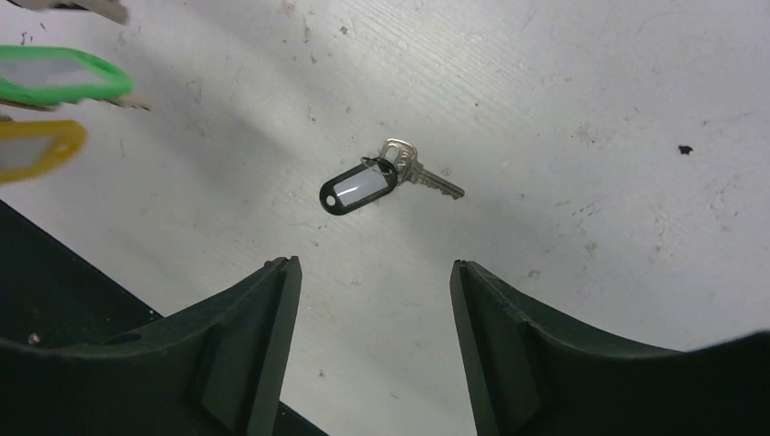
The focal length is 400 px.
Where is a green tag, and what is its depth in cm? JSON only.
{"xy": [52, 76], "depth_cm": 24.2}
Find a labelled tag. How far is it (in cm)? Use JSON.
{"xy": [367, 182], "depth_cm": 22.8}
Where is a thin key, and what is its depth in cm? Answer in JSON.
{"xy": [397, 150], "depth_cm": 22.2}
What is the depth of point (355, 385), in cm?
26.1
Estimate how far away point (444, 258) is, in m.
0.232
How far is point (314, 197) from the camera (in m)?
0.235
